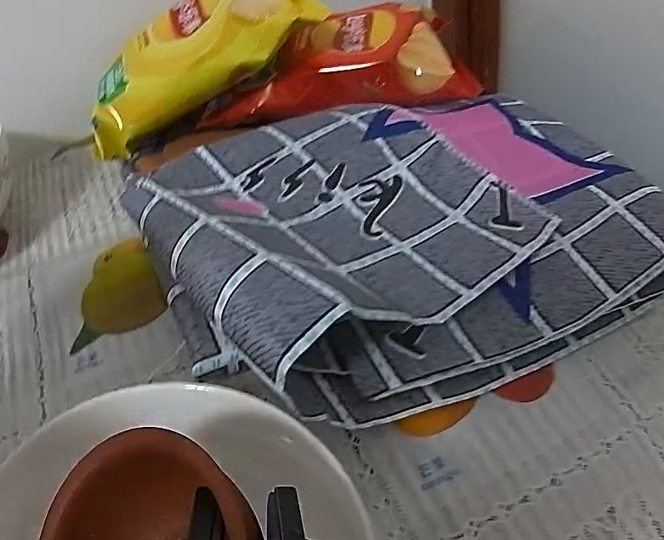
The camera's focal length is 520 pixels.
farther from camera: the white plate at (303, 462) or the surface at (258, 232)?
The surface at (258, 232) is deeper.

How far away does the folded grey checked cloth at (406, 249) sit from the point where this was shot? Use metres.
0.243 m from the camera.

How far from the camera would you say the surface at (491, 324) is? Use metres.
0.221 m.

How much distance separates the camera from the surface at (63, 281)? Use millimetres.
278 mm or so.

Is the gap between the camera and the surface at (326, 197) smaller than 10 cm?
no

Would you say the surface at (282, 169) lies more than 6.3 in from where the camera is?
yes

